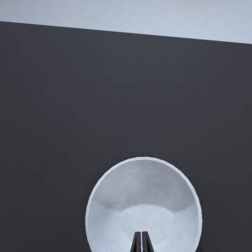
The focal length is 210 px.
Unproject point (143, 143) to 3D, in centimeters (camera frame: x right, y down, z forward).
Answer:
(2.3, 2.1, 26.4)

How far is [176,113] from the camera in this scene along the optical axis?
0.886 ft

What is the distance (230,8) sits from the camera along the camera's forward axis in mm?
1279

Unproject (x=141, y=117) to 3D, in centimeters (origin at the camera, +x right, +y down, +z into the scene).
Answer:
(2.1, -1.1, 28.0)

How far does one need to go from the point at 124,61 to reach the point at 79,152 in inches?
5.98

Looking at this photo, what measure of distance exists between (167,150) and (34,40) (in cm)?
32.4

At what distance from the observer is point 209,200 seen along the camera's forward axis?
0.218 meters

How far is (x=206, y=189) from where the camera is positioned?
8.80 inches

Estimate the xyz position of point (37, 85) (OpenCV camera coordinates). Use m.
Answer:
(-0.141, -0.064, 0.354)

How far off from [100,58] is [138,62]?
66 millimetres

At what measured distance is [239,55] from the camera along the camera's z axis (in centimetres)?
28.1

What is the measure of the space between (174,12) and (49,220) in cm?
146.8

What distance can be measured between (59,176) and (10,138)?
0.344 ft

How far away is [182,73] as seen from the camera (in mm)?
293

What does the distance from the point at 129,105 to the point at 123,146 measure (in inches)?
2.29

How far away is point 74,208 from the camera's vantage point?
25.3cm

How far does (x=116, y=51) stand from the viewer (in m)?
0.343

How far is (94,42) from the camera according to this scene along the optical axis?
0.364m
